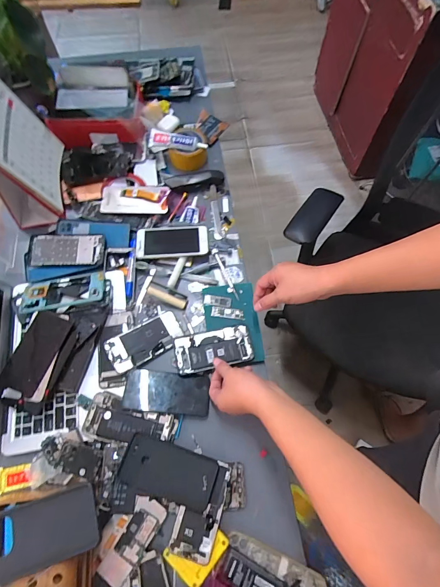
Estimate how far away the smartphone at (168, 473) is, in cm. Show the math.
Edge pixels: (122, 458), (214, 486)
Actual span across the view ≈ 16.1 cm
Span in pixels = √((214 − 122)² + (486 − 458)²) = 96 px
Focal length ≈ 310 px
Distance from the camera = focal length × actual span / span in pixels = 310 × 16.1 / 96 = 52.0 cm
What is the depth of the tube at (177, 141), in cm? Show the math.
Edge pixels: (147, 138), (206, 148)
Actual span across the view ≈ 14.8 cm
Span in pixels = √((206 − 147)² + (148 − 138)²) = 60 px
Distance from the camera = focal length × actual span / span in pixels = 310 × 14.8 / 60 = 76.5 cm
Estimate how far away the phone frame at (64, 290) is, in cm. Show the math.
Edge pixels: (15, 302), (105, 286)
Actual span across the view ≈ 18.7 cm
Span in pixels = √((105 − 15)² + (302 − 286)²) = 91 px
Distance from the camera = focal length × actual span / span in pixels = 310 × 18.7 / 91 = 63.7 cm
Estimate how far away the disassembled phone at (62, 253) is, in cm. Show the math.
Edge pixels: (30, 250), (104, 250)
Actual span across the view ≈ 16.2 cm
Span in pixels = 104 − 30 = 74 px
Distance from the camera = focal length × actual span / span in pixels = 310 × 16.2 / 74 = 67.9 cm
